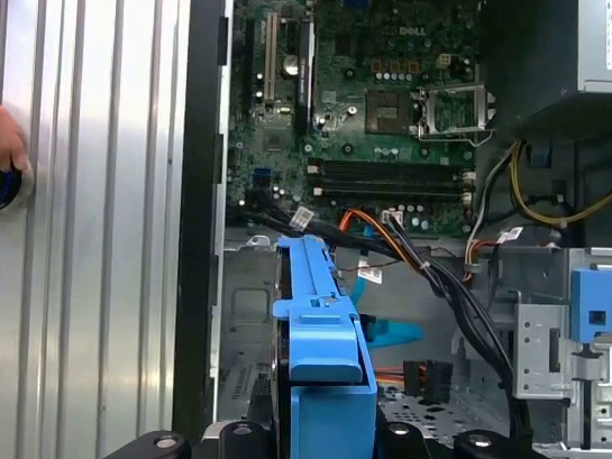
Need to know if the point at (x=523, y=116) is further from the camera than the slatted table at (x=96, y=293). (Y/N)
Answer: N.
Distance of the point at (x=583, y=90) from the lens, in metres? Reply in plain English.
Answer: From the viewpoint of this photo, the point at (x=583, y=90) is 0.304 metres away.
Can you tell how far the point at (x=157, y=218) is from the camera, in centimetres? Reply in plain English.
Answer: From the lens, the point at (x=157, y=218) is about 44.1 centimetres away.
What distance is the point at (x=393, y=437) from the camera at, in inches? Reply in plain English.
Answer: Seen from the camera, the point at (x=393, y=437) lies at a depth of 4.3 inches.
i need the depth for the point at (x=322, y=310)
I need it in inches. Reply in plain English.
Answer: Looking through the camera, the point at (x=322, y=310) is about 4.9 inches away.
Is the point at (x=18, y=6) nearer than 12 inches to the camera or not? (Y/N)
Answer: N.
